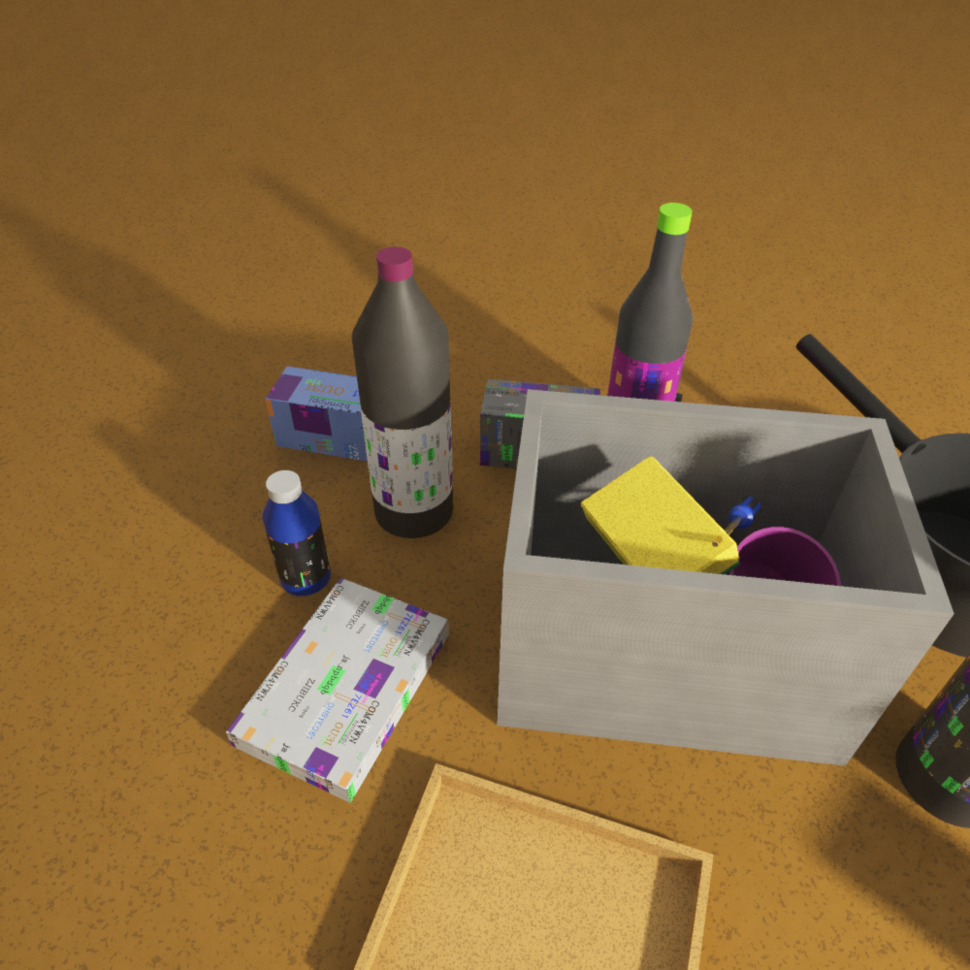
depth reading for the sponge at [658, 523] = 62.9 cm.
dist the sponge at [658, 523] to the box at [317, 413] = 44.5 cm.
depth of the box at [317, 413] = 91.2 cm.
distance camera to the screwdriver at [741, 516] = 66.3 cm.
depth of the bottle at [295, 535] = 74.6 cm.
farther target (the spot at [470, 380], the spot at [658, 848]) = The spot at [470, 380].
